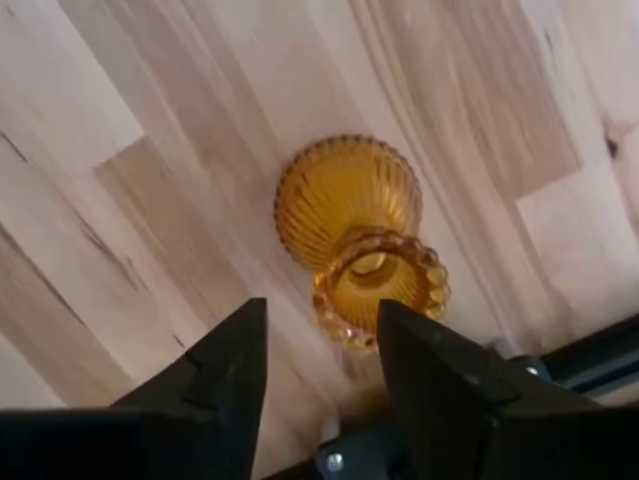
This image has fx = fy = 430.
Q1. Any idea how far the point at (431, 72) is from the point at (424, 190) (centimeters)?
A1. Approximately 5.1 centimeters.

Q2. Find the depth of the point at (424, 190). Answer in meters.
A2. The point at (424, 190) sits about 0.203 meters away.

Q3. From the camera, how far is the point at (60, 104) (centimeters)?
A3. That's 18.2 centimeters.

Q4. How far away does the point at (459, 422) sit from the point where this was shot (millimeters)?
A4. The point at (459, 422) sits about 68 millimeters away.

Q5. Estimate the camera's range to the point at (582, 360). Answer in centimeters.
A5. Somewhere near 22.9 centimeters.

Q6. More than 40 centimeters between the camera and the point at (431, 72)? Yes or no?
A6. No

